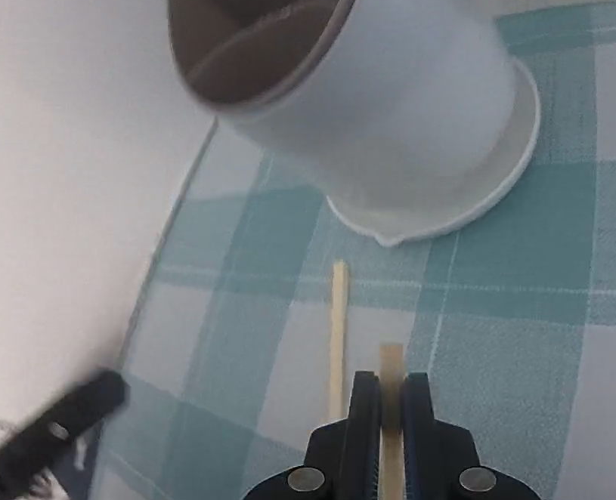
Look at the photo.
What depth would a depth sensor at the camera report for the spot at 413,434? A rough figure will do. It's roughly 9 cm from the lens.
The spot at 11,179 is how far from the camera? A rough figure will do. It's 87 cm away.
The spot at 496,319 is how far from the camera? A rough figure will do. I'd say 17 cm.
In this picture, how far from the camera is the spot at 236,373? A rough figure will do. The depth is 25 cm.
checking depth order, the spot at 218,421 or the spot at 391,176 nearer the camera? Looks like the spot at 391,176.
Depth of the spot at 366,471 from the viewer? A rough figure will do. Looks like 8 cm.
